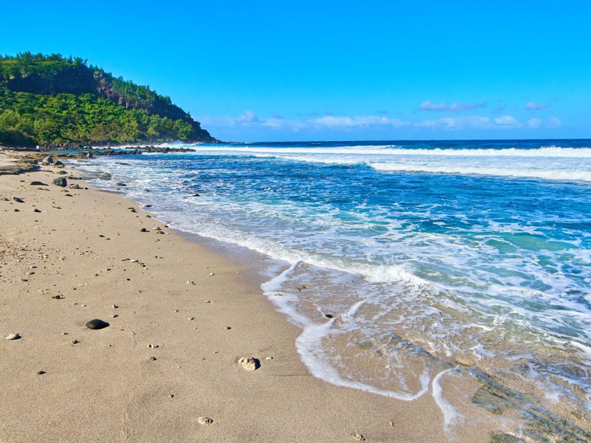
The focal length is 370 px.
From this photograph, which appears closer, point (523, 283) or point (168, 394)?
point (168, 394)

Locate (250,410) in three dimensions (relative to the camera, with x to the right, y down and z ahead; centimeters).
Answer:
(-30, 128, 248)

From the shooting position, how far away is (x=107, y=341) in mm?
3247

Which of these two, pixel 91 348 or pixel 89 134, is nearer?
pixel 91 348

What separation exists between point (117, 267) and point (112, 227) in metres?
3.06

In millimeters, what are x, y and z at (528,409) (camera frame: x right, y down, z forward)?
(1676, 1354, 2650)

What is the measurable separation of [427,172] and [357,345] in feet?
72.4

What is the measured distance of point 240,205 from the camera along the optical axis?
12155 millimetres

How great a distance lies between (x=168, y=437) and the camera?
219cm

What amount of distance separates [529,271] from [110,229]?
792cm

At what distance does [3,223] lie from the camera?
23.2 ft

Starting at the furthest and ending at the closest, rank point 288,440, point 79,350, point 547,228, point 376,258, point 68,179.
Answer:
point 68,179 → point 547,228 → point 376,258 → point 79,350 → point 288,440

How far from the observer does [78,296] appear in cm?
418

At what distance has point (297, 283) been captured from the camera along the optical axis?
5.24 m

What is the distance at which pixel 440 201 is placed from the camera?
41.2ft

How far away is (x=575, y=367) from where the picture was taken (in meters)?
3.23

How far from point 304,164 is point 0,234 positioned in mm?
27372

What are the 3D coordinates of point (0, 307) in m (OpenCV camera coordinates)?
(-2.92, 0.85, 3.65)

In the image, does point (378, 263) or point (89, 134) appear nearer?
point (378, 263)

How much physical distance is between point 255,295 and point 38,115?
80.3 metres

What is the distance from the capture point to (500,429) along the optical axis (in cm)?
244

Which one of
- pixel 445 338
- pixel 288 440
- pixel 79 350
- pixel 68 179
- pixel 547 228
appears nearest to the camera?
pixel 288 440

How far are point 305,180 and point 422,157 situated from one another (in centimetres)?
2349
